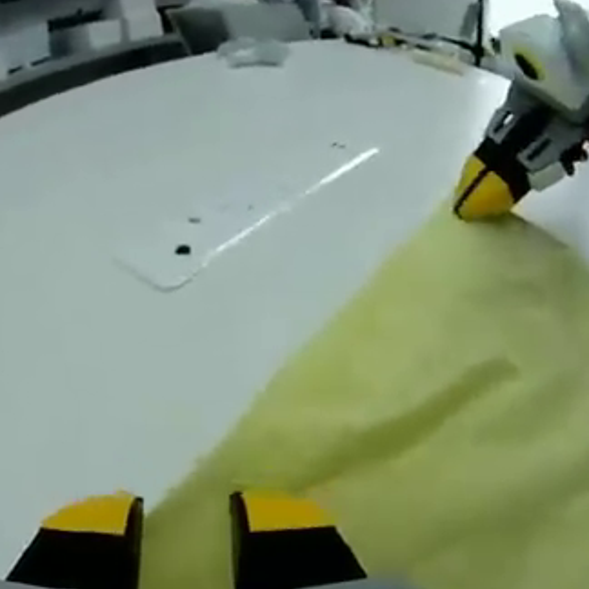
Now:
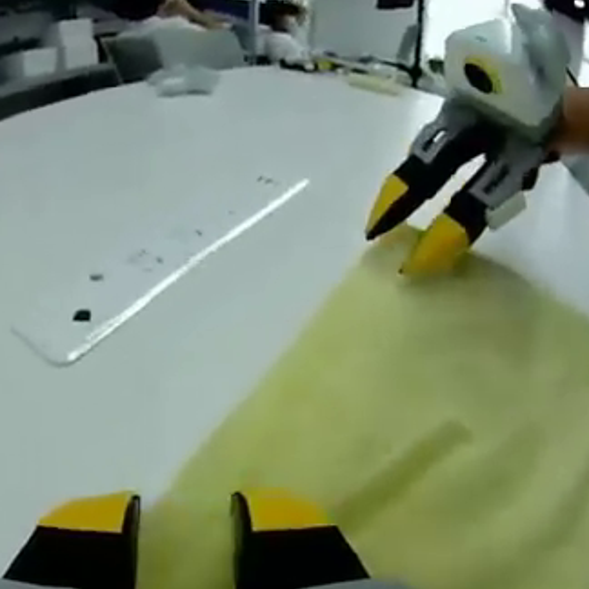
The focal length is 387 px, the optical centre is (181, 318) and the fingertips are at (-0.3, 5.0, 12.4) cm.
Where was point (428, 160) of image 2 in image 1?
[498, 141]
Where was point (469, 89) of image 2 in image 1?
[521, 74]
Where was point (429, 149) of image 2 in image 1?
[500, 132]
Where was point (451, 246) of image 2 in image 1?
[496, 199]
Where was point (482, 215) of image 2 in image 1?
[525, 178]
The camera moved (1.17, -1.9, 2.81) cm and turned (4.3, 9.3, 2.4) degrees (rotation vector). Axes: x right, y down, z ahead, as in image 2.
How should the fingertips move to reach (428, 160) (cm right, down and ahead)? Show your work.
Match in image 1: (498, 141)
Lens distortion: too large to triangulate
Depth ≈ 20.0 cm
Right of the camera ≈ 16.1 cm
Down from the camera ≈ -10.3 cm
From the fingertips = (right, down, depth) - fingertips = (16.1, -10.3, 20.0) - (-0.3, 5.0, 12.4) = (16.4, -15.3, 7.6) cm
Between the fingers? no
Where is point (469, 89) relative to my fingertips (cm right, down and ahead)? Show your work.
Match in image 1: (521, 74)
Lens distortion: too large to triangulate
Depth ≈ 15.6 cm
Right of the camera ≈ 17.8 cm
Down from the camera ≈ -14.1 cm
From the fingertips = (right, down, depth) - fingertips = (17.8, -14.1, 15.6) - (-0.3, 5.0, 12.4) = (18.1, -19.1, 3.2) cm
Between the fingers? no
